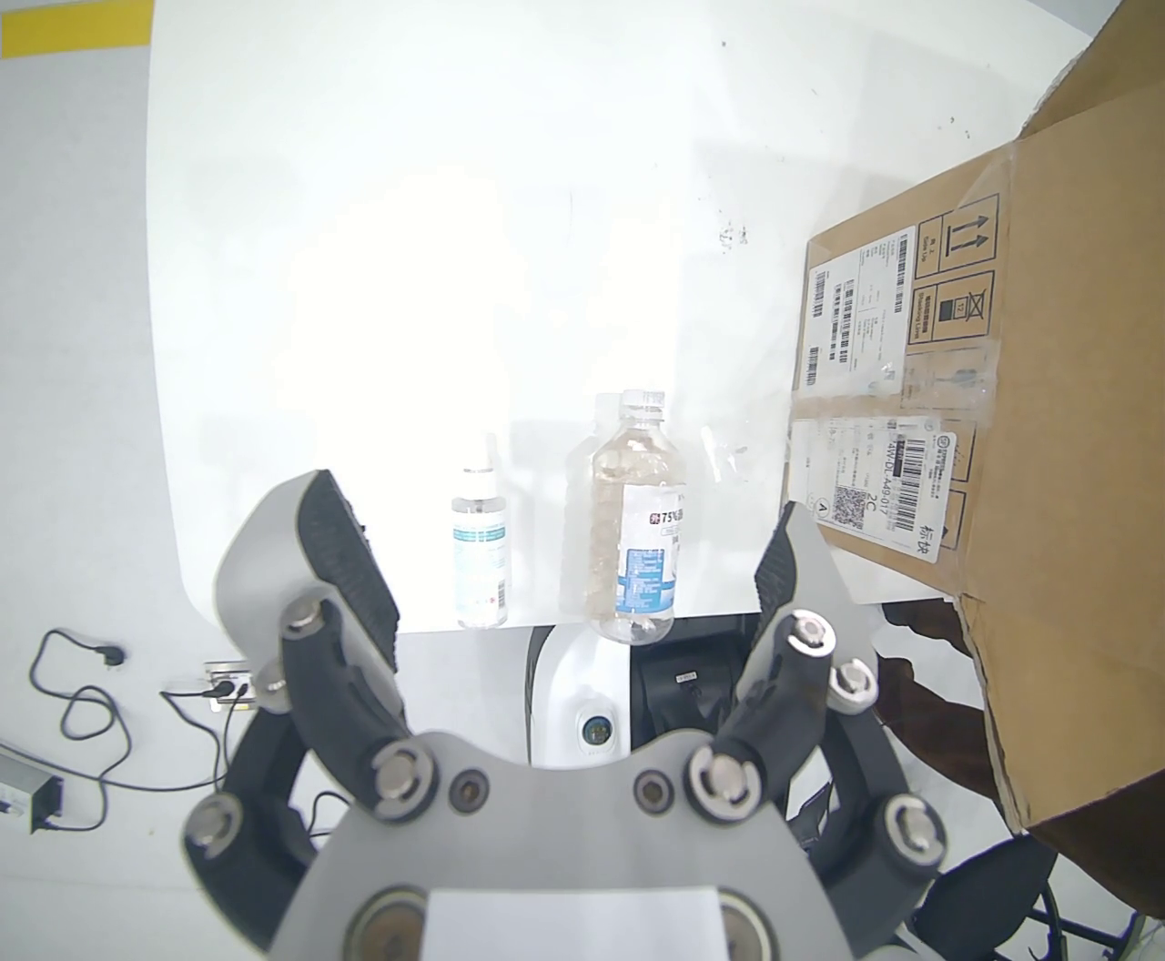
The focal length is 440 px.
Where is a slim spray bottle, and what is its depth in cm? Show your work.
Position in the image: (481, 547)
Edge pixels: (476, 467), (481, 628)
Apparent size = sqrt((481 - 476)^2 + (628 - 467)^2) = 161 px
Physical size: about 11.6 cm
Depth = focal length * physical size / apparent size = 440 * 11.6 / 161 = 31.7 cm
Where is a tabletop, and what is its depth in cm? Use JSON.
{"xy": [410, 273], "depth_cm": 29.6}
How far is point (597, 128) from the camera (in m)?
0.298
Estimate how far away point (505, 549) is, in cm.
32.0
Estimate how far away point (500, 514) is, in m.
0.309
